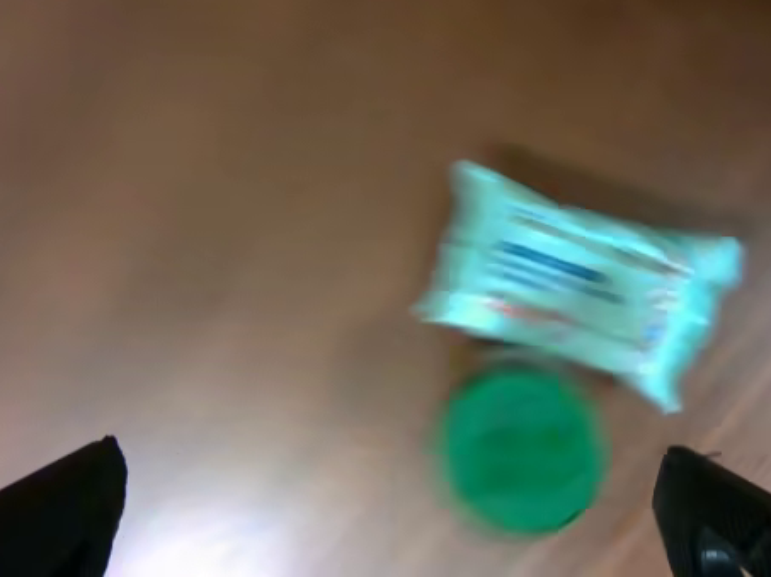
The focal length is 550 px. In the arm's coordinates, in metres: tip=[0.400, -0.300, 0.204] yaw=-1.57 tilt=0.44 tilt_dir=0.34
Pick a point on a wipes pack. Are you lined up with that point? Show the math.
Wipes pack: at (574, 283)
Going straight down, the gripper lands at: (453, 328)
Error right in the image ≈ 0.063 m
Error up in the image ≈ 0.026 m
Image right, in the arm's axes = (cos(yaw), sin(yaw)) = (cos(-1.57), sin(-1.57)) = (0.001, -1.000)
Image up, in the arm's axes = (-sin(yaw), cos(yaw)) = (1.000, 0.001)
Move = error right * image right + error up * image up = 0.063 * (0.001, -1.000) + 0.026 * (1.000, 0.001) = (0.026, -0.063) m
New position = tip + move = (0.400, -0.300) + (0.026, -0.063) = (0.426, -0.363) m
Distance to move = sqrt(0.026^2 + (-0.063)^2) = 0.068 m
Lined up (within 0.02 m)? 0.068 >= 0.02, so no
